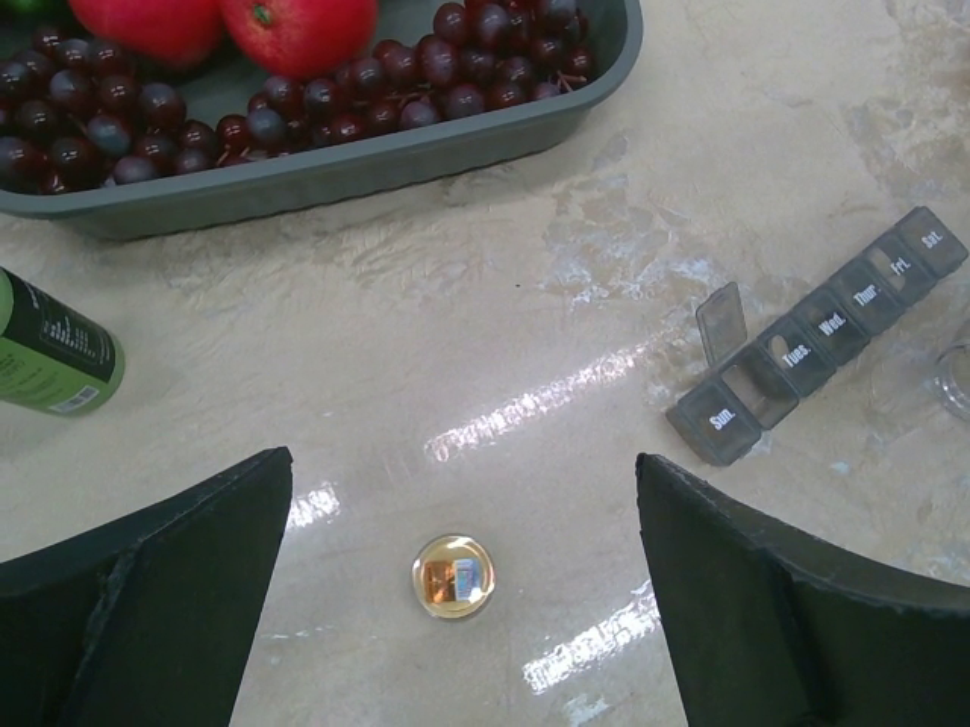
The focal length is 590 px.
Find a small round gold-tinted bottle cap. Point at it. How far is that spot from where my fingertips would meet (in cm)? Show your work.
Where the fingertips would meet: at (461, 466), depth ≈ 14.8 cm
Small round gold-tinted bottle cap: at (452, 574), depth ≈ 27.0 cm
Forward = object depth - fingertip depth = 27.0 - 14.8 = 12.2 cm
Right of the fingertips ≈ -1.1 cm
Down from the fingertips ≈ 7.0 cm
Straight-line distance = √(forward² + right² + down²) = √(12.2² + (-1.1)² + 7.0²) = 14.1 cm
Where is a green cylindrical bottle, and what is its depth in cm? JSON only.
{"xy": [62, 364], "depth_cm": 25.2}
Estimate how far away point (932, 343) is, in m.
0.336
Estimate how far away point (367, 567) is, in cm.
28.1
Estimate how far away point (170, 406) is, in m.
0.295
